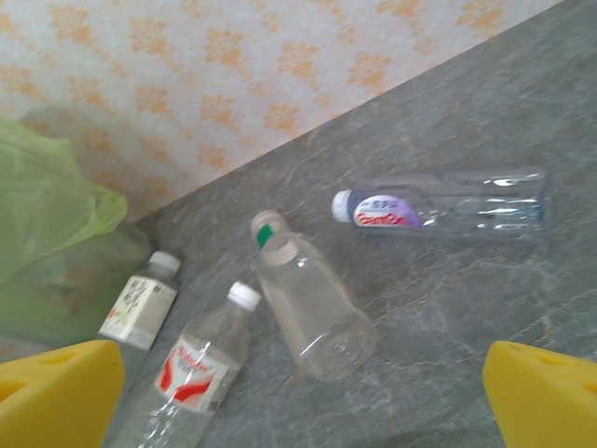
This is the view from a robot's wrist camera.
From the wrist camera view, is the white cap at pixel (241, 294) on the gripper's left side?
yes
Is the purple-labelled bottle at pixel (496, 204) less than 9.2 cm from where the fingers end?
no
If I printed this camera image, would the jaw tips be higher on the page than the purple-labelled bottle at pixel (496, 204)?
no
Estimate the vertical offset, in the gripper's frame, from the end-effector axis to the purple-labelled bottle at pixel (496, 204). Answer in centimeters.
down by 3.2
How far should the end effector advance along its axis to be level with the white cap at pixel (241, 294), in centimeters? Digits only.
22.8
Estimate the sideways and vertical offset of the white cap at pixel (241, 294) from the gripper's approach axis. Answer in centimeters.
left by 6.2 and down by 15.4
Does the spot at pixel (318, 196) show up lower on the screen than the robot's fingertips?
no
